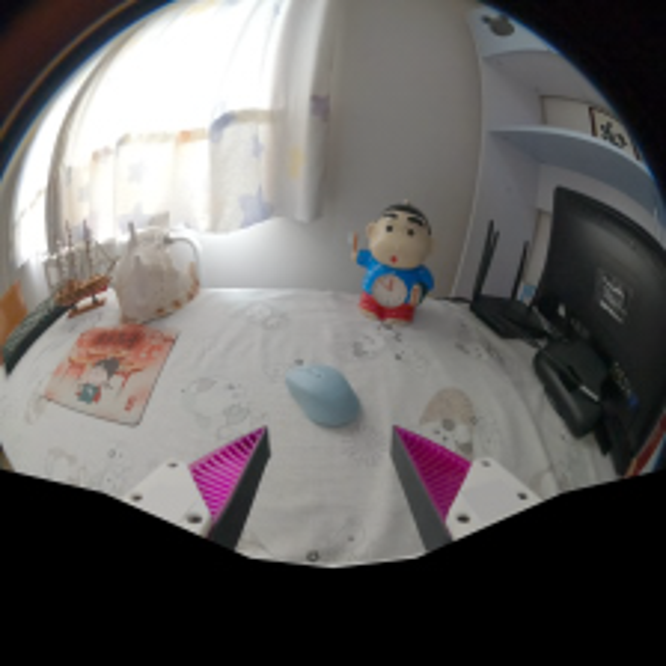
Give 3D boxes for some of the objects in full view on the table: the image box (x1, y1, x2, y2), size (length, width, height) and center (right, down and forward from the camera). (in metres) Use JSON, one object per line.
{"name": "light blue computer mouse", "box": [285, 366, 360, 428], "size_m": [0.086, 0.051, 0.038], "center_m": [-0.012, 0.074, 0.297]}

